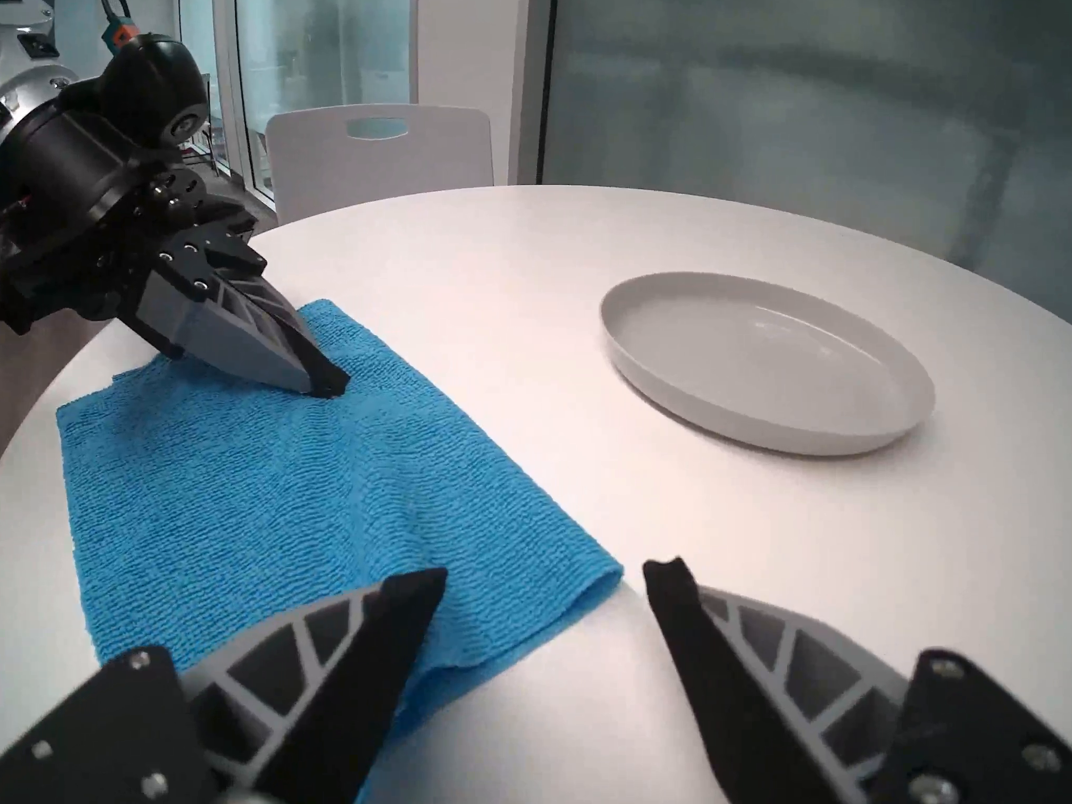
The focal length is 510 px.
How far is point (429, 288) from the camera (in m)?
0.34
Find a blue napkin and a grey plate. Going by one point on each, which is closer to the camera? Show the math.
Blue napkin: at (231, 501), depth: about 17.0 cm
Grey plate: at (762, 364), depth: about 28.6 cm
Compare the depths: 17.0 < 28.6
Closer to the camera: blue napkin
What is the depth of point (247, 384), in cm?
21.9
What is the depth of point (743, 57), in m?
0.78
